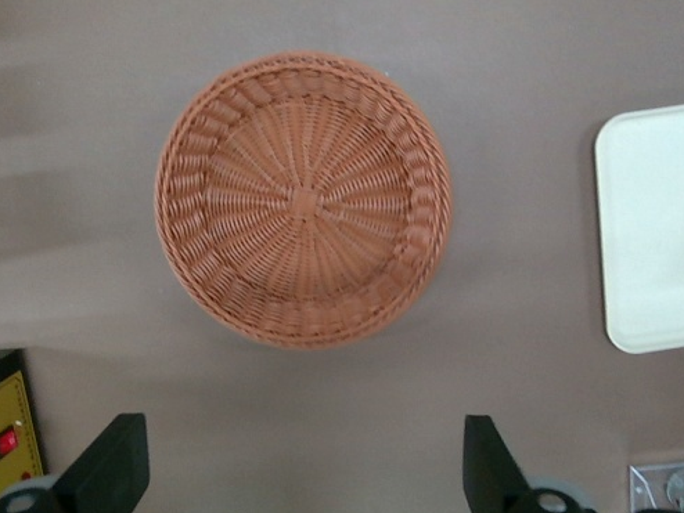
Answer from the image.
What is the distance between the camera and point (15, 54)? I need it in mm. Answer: 562 millimetres
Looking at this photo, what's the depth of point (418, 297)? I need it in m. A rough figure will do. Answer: 0.60 metres
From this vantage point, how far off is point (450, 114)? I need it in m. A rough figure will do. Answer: 0.56 metres
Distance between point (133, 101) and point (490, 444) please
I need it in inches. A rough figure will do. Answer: 22 inches
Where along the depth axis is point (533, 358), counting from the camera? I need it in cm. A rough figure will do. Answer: 61 centimetres
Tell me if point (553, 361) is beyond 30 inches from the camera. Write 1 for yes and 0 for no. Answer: 0
